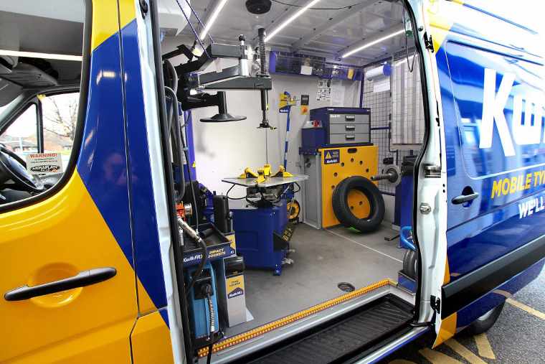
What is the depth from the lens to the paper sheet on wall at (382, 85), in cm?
389.1
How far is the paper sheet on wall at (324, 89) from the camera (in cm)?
486.3
